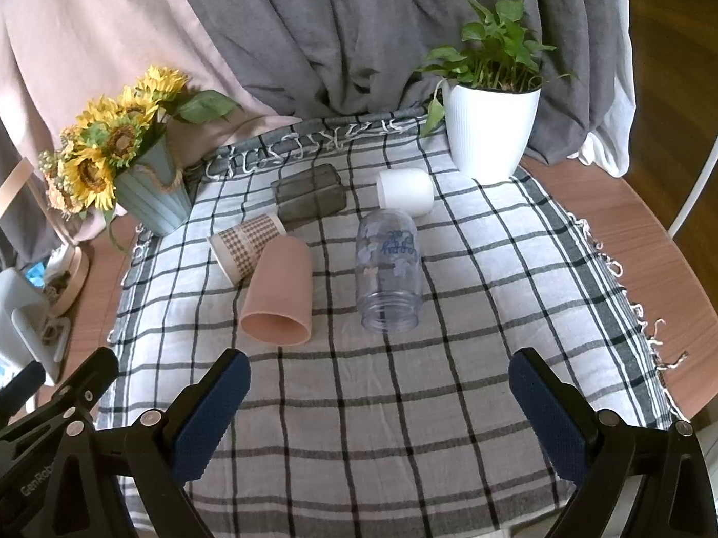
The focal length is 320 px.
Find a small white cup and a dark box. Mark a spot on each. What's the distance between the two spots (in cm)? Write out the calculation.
Small white cup: pixel (406, 193), depth ≈ 37.4 cm
Dark box: pixel (310, 198), depth ≈ 40.6 cm
Gap across the image ≈ 12.3 cm
Depth gap = 40.6 − 37.4 = 3.2 cm
Distance = √(gap across the image² + depth gap²) = √(12.3² + 3.2²) = 12.7 cm
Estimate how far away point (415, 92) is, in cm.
51.5
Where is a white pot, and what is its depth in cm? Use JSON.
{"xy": [490, 129], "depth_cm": 36.9}
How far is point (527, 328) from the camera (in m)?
0.300
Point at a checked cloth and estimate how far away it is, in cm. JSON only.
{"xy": [374, 446], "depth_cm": 25.0}
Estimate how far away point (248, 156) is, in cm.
53.5
